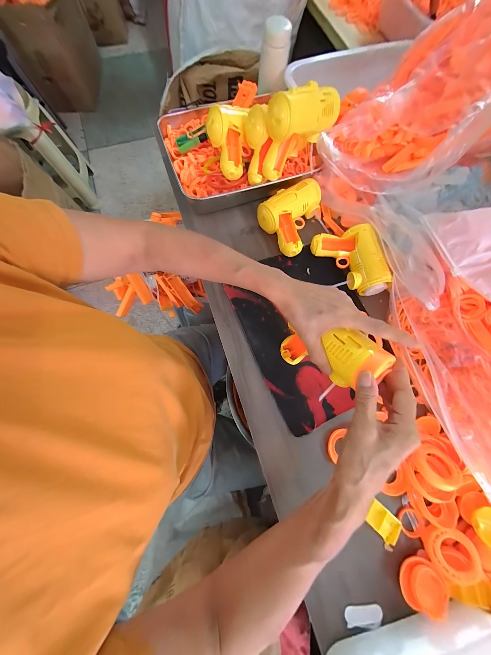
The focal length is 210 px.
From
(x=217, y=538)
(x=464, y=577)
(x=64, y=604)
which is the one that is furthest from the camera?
(x=217, y=538)

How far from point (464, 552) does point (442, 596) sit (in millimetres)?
62

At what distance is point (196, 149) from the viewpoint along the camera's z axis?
463mm

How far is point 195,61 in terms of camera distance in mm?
669

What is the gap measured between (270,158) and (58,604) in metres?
0.570

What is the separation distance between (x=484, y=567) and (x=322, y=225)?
58.5 cm

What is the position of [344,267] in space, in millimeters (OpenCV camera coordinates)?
(190, -116, 410)

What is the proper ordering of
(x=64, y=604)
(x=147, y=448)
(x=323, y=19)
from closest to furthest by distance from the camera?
1. (x=64, y=604)
2. (x=147, y=448)
3. (x=323, y=19)

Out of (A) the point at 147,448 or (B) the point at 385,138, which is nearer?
(A) the point at 147,448

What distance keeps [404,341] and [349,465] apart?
0.137 meters

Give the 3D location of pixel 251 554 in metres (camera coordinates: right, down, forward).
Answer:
(0.006, 0.250, 0.236)

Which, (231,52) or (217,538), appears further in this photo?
(231,52)

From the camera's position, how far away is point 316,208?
43.1cm

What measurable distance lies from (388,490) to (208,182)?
25.15 inches

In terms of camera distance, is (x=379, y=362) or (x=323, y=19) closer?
(x=379, y=362)

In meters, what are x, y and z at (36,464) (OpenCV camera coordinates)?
(-0.130, 0.085, 0.133)

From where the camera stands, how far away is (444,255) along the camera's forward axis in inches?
12.57

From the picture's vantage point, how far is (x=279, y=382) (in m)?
0.370

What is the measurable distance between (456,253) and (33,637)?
542 millimetres

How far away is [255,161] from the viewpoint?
40.4cm

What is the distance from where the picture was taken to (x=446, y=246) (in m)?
0.314

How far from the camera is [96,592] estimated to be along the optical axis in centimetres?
15.3

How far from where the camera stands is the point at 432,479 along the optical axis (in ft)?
0.978
